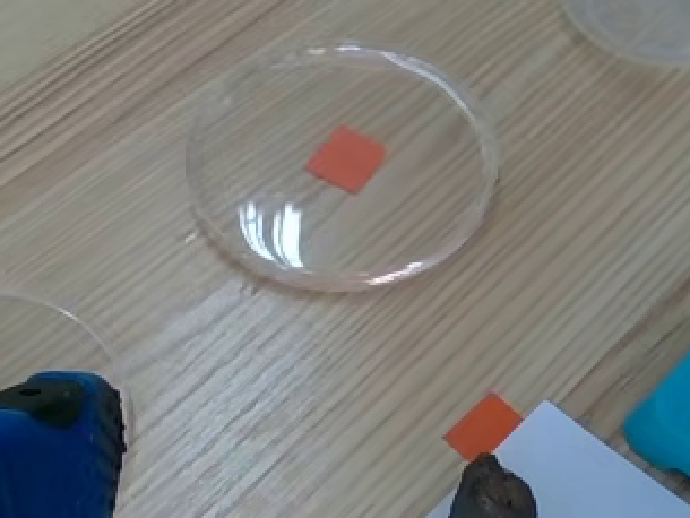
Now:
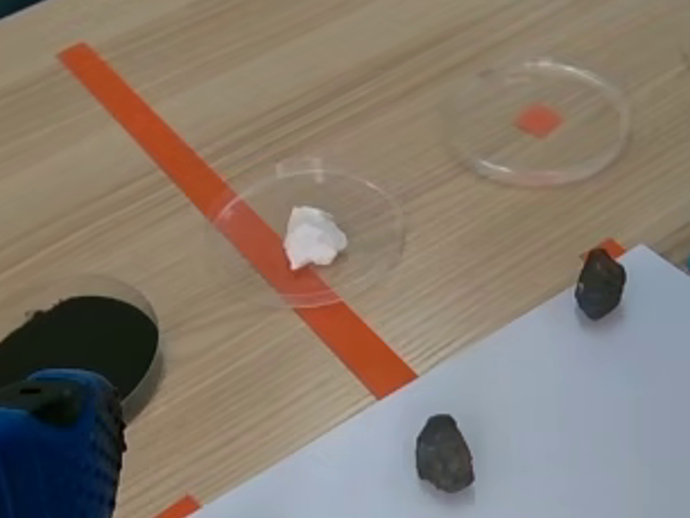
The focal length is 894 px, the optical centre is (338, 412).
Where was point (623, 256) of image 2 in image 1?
[518, 431]
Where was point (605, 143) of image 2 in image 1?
[459, 196]
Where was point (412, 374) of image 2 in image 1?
out of view
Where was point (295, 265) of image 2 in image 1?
out of view
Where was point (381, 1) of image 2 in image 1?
out of view
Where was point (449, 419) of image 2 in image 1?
out of view
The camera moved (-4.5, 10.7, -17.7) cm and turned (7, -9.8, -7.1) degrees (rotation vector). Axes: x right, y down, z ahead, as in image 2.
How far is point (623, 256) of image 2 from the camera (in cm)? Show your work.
Same point in image 1: (518, 431)
Lens distortion: small
Corrected for the turn = (518, 431) rotated by (-7, 9.8, 7.1) degrees = (676, 578)
Shift in y = 578 − 256 = 322 px
Pixels from centre = 578 − 412 = 166 px
Depth = (focal length × move down − pixels from centre × move ahead) / shift = (894 × 10.7 − 166 × (-17.7)) / 322 = (9565.8 − (-2938.2)) / 322 = 12504 / 322 = 38.8 cm
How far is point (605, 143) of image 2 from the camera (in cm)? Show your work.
Same point in image 1: (459, 196)
Lens distortion: small
Corrected for the turn = (459, 196) rotated by (-7, 9.8, 7.1) degrees = (635, 329)
Shift in y = 329 − 143 = 186 px
Pixels from centre = 329 − 412 = -83 px
Depth = (focal length × move down − pixels from centre × move ahead) / shift = (894 × 10.7 − (-83) × (-17.7)) / 186 = (9565.8 − 1469.1) / 186 = 8096.7 / 186 = 43.5 cm
